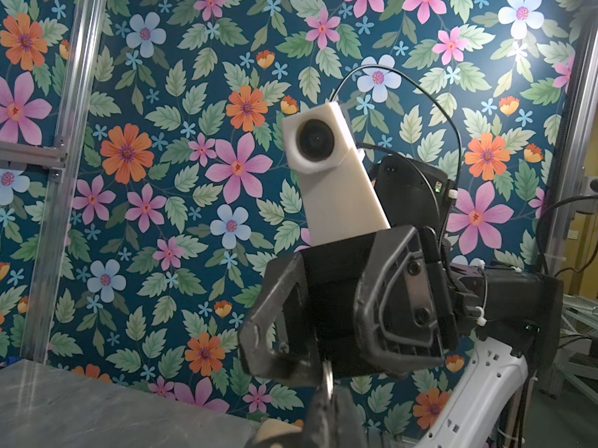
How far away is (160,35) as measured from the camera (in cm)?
74.9

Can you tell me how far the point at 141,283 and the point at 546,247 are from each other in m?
0.839

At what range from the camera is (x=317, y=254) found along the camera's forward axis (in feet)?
0.639

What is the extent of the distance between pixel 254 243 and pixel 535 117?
2.041 feet

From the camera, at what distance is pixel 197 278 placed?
766mm

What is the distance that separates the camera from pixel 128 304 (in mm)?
792

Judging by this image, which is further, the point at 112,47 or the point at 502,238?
the point at 112,47

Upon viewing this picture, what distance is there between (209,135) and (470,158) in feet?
1.792

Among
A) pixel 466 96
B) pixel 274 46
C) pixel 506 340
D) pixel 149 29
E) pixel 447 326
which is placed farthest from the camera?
pixel 149 29

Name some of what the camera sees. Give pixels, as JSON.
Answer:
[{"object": "silver ring", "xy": [329, 376]}]

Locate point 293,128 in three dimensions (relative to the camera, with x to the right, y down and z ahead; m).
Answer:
(-0.002, -0.052, 0.196)

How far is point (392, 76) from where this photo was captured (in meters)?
0.665

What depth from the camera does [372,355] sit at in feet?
0.452

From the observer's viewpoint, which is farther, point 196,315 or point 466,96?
point 196,315

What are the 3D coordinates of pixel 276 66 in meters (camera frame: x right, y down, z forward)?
(-0.044, -0.307, 0.707)

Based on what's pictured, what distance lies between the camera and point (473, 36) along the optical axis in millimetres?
630

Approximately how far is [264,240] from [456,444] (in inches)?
19.05

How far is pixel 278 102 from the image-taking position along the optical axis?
27.99 inches
